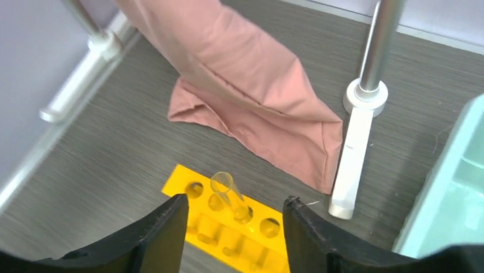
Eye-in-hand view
Because of the teal bin @ (x=470, y=210), which side of the frame is the safe lane, left or right? -> left
If this photo were flipped vertically, would the metal pole @ (x=380, y=35) appear on the left or right side of the gripper? -> right
When packing items in order from the camera's right side to its left side, would the gripper be packed before the metal pole @ (x=380, y=35)? -> no
